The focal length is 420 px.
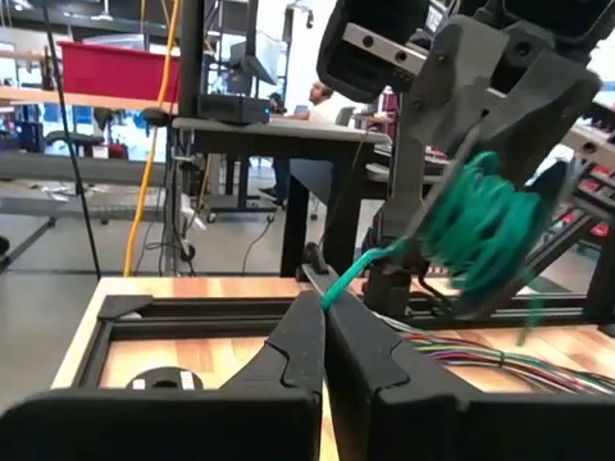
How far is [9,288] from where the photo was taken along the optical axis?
6.691 feet

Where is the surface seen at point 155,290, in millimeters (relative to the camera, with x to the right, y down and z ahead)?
(-226, 89, 603)

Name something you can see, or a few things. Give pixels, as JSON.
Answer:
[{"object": "partly wound green cord", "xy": [478, 231]}]

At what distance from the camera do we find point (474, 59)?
19.7 cm

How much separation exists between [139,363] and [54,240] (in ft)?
9.186

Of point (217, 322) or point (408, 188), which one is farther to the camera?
point (408, 188)

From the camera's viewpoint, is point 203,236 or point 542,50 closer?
point 542,50

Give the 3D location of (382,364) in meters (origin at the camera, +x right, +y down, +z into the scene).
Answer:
(0.012, 0.021, 0.066)

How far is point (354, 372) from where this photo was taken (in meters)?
0.071

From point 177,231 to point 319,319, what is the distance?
79.41 inches

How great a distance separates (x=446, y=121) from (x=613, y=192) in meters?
0.106

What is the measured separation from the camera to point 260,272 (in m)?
2.516

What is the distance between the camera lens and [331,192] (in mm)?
923

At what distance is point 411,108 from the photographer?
213 millimetres

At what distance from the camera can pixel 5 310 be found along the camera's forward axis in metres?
1.839

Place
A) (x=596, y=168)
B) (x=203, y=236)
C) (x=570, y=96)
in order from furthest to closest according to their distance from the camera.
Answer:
(x=203, y=236) > (x=596, y=168) > (x=570, y=96)

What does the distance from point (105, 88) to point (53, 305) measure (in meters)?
1.071

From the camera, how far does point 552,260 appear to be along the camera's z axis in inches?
24.22
